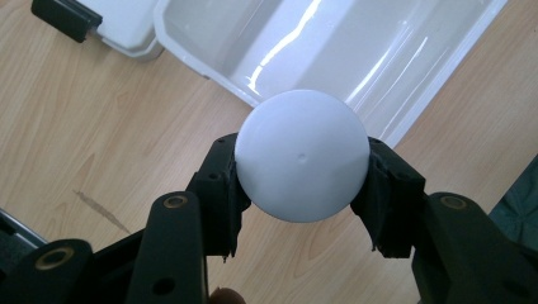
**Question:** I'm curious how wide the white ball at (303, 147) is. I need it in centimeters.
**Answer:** 4 centimeters

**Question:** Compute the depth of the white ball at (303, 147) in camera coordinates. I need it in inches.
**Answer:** 3 inches

